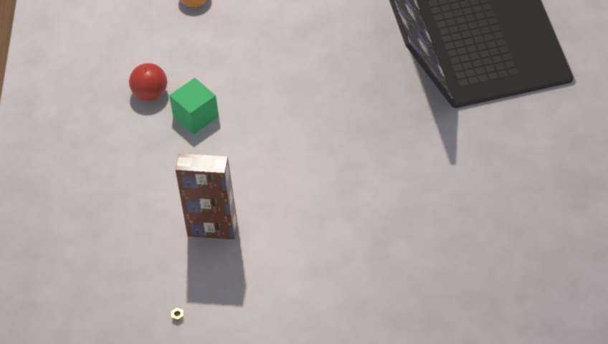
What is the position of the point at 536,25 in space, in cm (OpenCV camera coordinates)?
(43.8, -27.6, 388.7)

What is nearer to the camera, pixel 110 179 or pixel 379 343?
pixel 379 343

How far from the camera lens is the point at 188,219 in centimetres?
360.3

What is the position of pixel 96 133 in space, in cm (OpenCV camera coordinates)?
(-38.2, -7.1, 380.7)

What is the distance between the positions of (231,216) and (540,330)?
0.568 meters

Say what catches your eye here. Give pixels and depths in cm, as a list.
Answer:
- cube (193, 105): 375.3 cm

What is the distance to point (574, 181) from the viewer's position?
144.25 inches

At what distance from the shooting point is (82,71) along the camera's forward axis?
3.906 metres

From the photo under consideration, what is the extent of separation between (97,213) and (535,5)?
92.6 centimetres

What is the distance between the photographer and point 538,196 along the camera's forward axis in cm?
364.9

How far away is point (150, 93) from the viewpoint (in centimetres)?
380.7

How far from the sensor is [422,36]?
3.795 meters

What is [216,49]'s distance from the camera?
3918 mm

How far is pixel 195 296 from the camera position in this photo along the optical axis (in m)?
3.562

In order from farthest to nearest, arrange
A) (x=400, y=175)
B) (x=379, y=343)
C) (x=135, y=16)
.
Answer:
(x=135, y=16), (x=400, y=175), (x=379, y=343)

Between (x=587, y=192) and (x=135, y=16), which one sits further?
(x=135, y=16)

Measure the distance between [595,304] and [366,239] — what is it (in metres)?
0.415

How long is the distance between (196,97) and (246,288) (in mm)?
404
